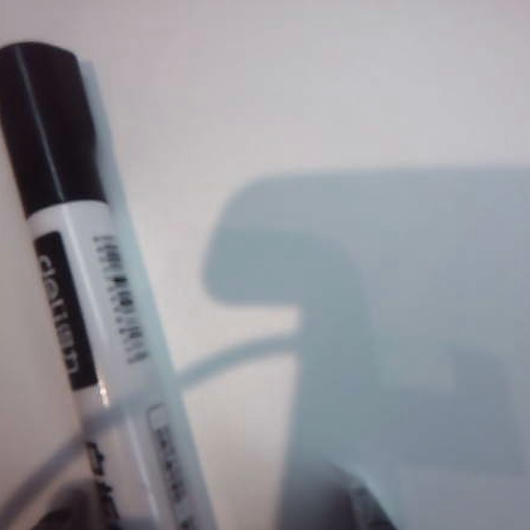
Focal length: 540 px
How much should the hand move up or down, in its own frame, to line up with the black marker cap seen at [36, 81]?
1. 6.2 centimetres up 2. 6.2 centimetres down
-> 1. 6.2 centimetres up
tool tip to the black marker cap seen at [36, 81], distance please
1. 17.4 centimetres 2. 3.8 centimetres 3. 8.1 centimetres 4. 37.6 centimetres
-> 3. 8.1 centimetres
